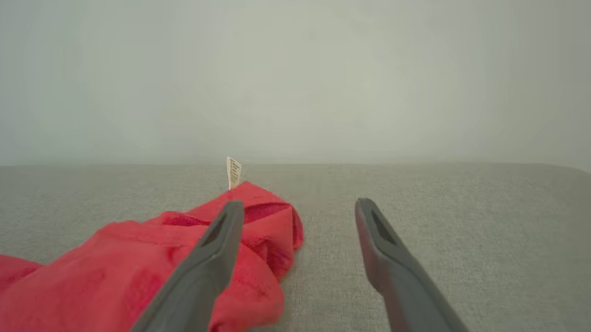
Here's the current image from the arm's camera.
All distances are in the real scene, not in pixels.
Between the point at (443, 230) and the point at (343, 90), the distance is 28 cm.
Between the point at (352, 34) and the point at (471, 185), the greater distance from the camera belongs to the point at (352, 34).
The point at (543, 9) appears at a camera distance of 35 cm.
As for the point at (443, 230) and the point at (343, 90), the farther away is the point at (343, 90).
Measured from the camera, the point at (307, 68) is 44 cm away.
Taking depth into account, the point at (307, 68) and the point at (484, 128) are 29 cm apart.
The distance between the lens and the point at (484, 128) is 43 cm.
